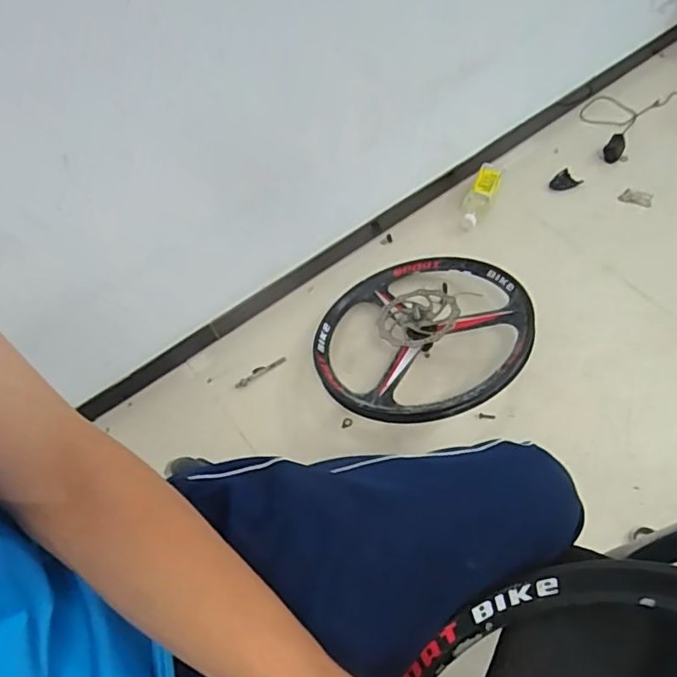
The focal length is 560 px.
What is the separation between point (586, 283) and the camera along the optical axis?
1165 millimetres

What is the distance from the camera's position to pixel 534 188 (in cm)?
133.3

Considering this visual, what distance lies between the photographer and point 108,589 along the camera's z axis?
31.6 centimetres

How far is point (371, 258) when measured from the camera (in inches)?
51.30

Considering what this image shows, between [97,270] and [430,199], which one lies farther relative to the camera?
[430,199]

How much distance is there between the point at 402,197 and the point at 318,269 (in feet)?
0.883

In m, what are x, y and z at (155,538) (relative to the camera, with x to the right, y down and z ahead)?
(-0.103, 0.115, 0.317)

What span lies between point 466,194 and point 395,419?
628mm

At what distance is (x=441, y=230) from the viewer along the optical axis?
50.37 inches

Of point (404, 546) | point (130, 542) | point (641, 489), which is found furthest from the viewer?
point (641, 489)

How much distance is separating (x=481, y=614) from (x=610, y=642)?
100 millimetres

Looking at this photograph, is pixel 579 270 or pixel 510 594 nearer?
pixel 510 594

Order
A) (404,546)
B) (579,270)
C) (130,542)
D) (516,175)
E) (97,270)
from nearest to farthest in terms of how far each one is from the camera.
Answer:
(130,542) → (404,546) → (97,270) → (579,270) → (516,175)

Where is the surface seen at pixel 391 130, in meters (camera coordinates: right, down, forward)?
(0.123, -0.429, 1.279)

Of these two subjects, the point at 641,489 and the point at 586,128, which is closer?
the point at 641,489

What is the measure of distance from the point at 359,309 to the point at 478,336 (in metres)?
0.266

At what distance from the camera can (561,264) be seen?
1.186 m

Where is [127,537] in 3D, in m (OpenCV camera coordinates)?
(-0.118, 0.114, 0.315)

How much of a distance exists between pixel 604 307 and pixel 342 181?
590 mm

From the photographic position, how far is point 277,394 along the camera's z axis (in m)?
1.137

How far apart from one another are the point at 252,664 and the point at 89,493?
0.133 meters

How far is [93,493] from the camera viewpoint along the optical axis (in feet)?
1.046

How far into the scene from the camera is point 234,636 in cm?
30.4
